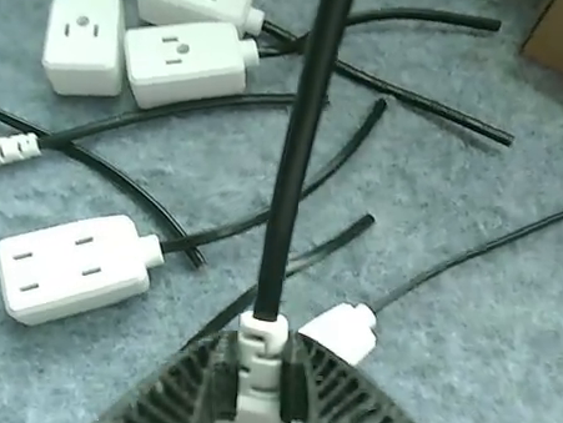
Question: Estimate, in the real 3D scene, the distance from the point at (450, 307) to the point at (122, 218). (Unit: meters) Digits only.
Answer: 0.14

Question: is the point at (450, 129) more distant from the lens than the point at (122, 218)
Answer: yes

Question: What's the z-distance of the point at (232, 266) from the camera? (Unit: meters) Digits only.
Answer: 0.23

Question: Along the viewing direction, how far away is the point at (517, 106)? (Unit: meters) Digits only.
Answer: 0.27

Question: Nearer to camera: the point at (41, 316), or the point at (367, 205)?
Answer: point at (41, 316)

